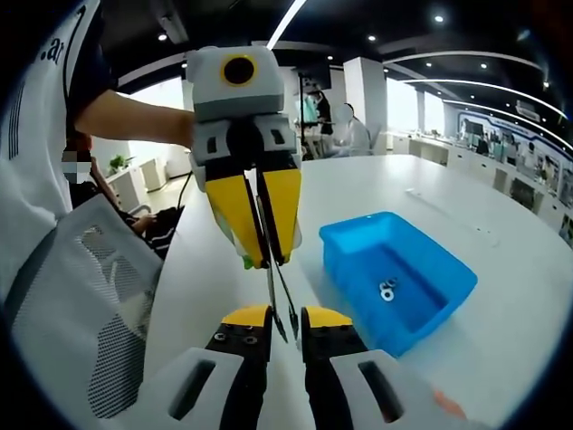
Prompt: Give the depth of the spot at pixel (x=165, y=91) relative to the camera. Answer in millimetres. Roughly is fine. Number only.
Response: 2934

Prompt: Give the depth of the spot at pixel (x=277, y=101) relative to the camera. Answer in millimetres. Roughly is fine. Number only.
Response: 143

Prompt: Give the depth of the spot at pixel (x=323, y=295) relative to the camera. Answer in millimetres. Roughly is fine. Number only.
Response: 198

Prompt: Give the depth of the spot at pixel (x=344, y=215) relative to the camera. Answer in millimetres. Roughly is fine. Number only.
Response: 359

